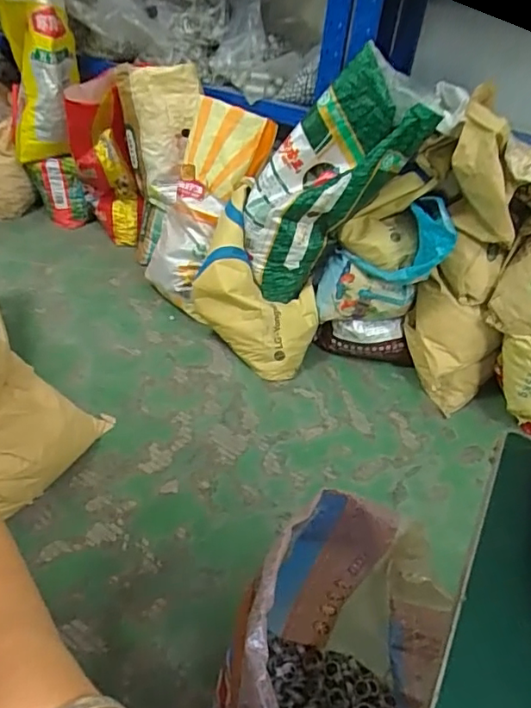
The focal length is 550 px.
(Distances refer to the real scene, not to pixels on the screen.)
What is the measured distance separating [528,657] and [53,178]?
2.213 m

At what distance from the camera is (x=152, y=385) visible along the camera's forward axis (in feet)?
4.828

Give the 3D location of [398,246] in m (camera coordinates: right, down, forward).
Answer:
(0.350, -0.282, 1.434)

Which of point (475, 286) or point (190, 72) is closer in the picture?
point (475, 286)

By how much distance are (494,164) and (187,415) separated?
0.927 m

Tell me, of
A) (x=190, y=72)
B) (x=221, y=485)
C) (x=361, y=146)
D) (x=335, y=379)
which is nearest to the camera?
(x=221, y=485)

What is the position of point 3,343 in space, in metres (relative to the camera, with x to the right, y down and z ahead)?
(-0.552, -0.023, 1.151)

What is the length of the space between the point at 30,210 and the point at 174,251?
90.7 cm

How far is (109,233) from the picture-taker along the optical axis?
218.3 cm

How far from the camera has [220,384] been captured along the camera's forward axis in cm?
149.4

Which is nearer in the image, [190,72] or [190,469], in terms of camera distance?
[190,469]

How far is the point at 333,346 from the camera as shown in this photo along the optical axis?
62.99 inches

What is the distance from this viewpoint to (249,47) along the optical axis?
165.6 centimetres

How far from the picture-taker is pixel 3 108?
89.84 inches

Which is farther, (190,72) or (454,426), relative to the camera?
(190,72)

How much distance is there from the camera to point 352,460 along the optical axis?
133.7 cm

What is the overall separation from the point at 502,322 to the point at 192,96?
1.102 m

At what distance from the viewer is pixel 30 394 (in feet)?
3.885

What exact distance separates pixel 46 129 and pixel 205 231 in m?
1.001

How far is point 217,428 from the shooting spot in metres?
1.381

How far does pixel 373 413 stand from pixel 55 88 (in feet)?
5.289

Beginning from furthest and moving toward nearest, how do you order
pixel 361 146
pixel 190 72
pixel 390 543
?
pixel 190 72 > pixel 361 146 > pixel 390 543

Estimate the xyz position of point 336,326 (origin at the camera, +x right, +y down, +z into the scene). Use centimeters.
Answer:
(20.3, -7.7, 155.6)
